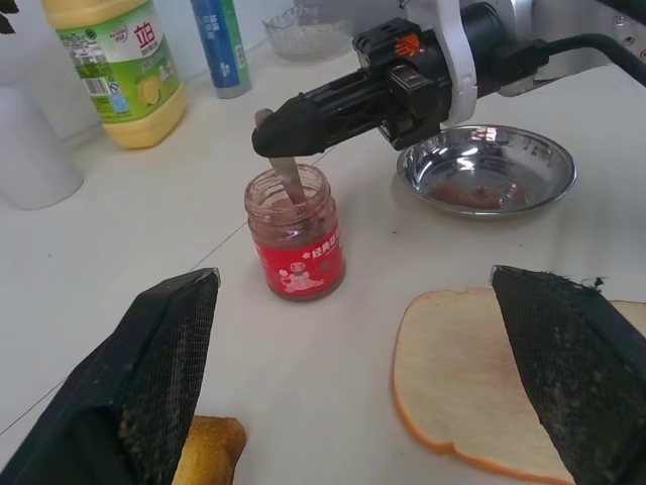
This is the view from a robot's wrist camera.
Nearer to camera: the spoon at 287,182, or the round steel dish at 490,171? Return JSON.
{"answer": "spoon"}
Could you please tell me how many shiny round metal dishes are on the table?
There is one shiny round metal dish on the table.
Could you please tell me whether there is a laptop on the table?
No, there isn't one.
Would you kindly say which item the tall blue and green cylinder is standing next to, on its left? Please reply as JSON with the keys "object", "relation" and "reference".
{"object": "blue and green cylinder", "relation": "next to", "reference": "yellow bottle with a green label"}
